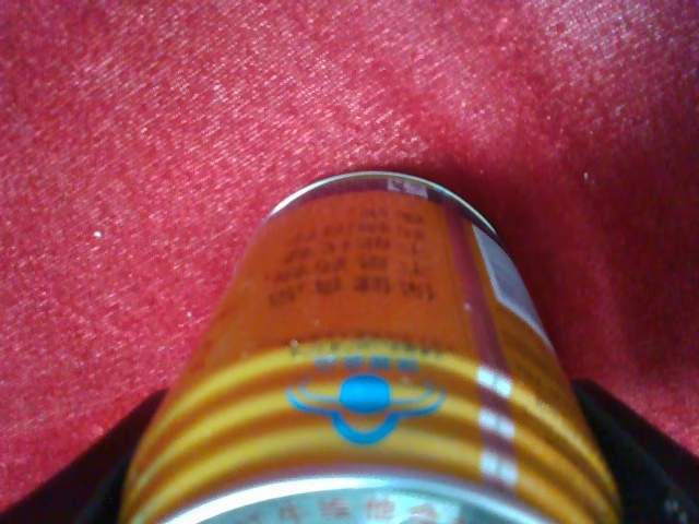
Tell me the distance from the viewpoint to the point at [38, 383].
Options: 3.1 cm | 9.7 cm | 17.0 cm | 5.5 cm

17.0 cm

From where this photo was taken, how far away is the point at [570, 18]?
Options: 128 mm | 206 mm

128 mm

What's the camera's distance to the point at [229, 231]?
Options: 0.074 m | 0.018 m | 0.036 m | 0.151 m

0.151 m

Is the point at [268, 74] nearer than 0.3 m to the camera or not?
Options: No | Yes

Yes

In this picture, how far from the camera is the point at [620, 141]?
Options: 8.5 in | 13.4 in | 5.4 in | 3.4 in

5.4 in

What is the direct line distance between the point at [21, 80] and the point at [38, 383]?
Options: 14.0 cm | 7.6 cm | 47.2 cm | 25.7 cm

7.6 cm

